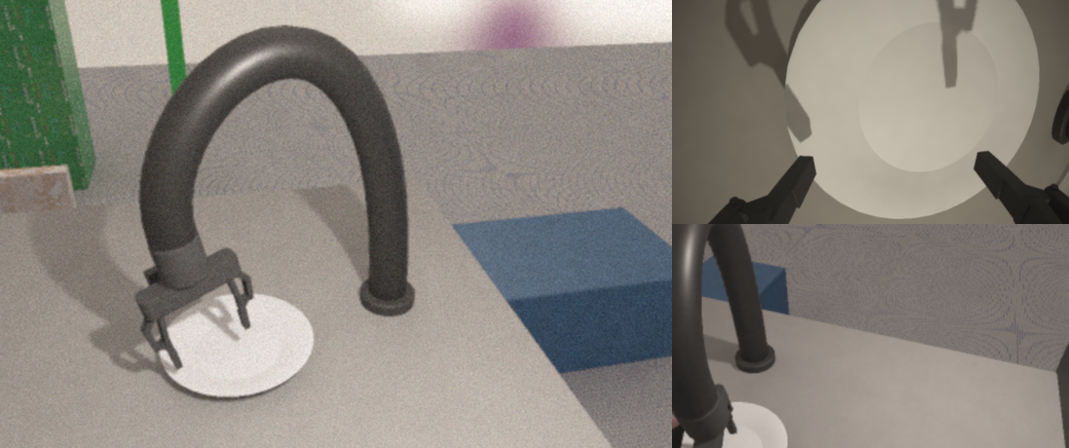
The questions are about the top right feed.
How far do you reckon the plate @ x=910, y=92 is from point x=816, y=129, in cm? 7.0 cm
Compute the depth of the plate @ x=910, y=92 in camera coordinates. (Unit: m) 0.130 m
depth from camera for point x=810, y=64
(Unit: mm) 102 mm
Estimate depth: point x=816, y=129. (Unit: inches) 4.7 in
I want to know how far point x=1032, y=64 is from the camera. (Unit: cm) 12.0 cm
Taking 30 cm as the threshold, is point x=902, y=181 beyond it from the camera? no
